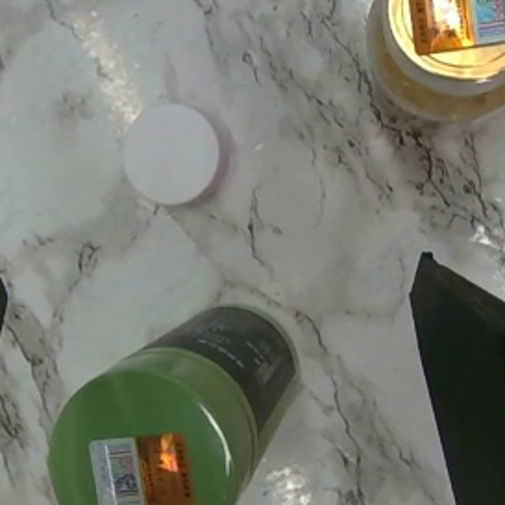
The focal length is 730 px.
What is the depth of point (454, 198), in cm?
26.2
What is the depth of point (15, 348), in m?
0.301
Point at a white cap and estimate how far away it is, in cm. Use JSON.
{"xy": [169, 145], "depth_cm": 27.5}
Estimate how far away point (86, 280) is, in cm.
29.4
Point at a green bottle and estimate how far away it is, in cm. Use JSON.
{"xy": [158, 446], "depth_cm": 17.6}
